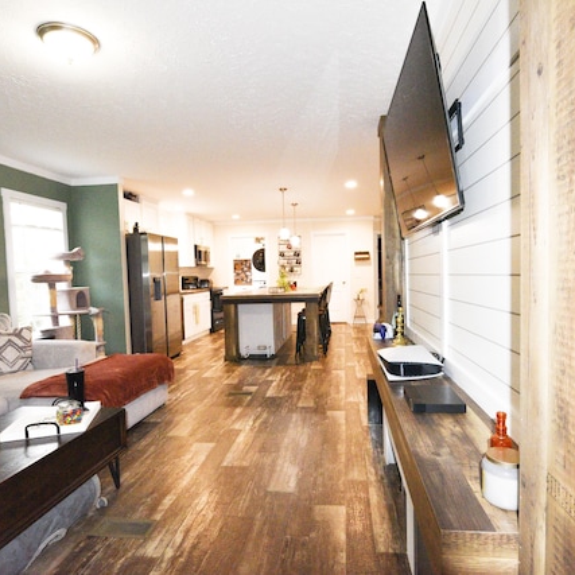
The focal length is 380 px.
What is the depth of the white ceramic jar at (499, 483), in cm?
85.0
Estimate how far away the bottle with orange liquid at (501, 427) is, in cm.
93.2
